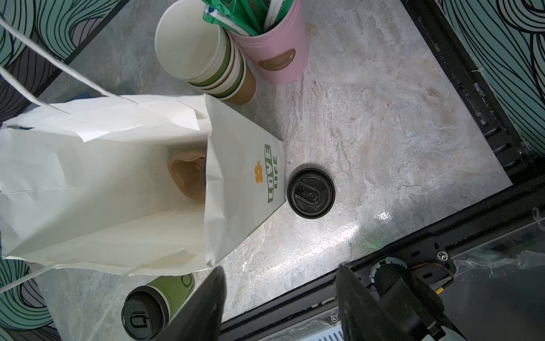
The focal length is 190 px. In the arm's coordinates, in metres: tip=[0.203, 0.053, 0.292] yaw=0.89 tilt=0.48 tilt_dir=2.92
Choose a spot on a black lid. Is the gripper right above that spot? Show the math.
Black lid: at (311, 188)
Where the gripper would land: (310, 191)
Offset right in the picture ≈ 0.001 m
Offset up in the picture ≈ 0.005 m
Picture right, in the arm's axes = (cos(yaw), sin(yaw)) = (cos(0.89), sin(0.89)) = (0.629, 0.777)
Picture up, in the arm's axes = (-sin(yaw), cos(yaw)) = (-0.777, 0.629)
Move = offset right * picture right + offset up * picture up = 0.001 * (0.629, 0.777) + 0.005 * (-0.777, 0.629) = (-0.003, 0.004) m
Goal = tip + move = (0.203, 0.053) + (-0.003, 0.004) = (0.200, 0.057) m
Length of the move = sqrt((-0.003)^2 + 0.004^2) = 0.005 m
Lined up (within 0.02 m)? 0.005 < 0.02, so yes
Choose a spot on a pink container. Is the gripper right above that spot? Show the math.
Pink container: at (277, 50)
Where the gripper would land: (310, 191)
Offset right in the picture ≈ -0.039 m
Offset up in the picture ≈ 0.193 m
Picture right, in the arm's axes = (cos(yaw), sin(yaw)) = (cos(0.89), sin(0.89)) = (0.629, 0.777)
Picture up, in the arm's axes = (-sin(yaw), cos(yaw)) = (-0.777, 0.629)
Move = offset right * picture right + offset up * picture up = -0.039 * (0.629, 0.777) + 0.193 * (-0.777, 0.629) = (-0.174, 0.091) m
Goal = tip + move = (0.203, 0.053) + (-0.174, 0.091) = (0.029, 0.144) m
Length of the move = sqrt((-0.174)^2 + 0.091^2) = 0.196 m
Lined up (within 0.02 m)? 0.196 >= 0.02, so no
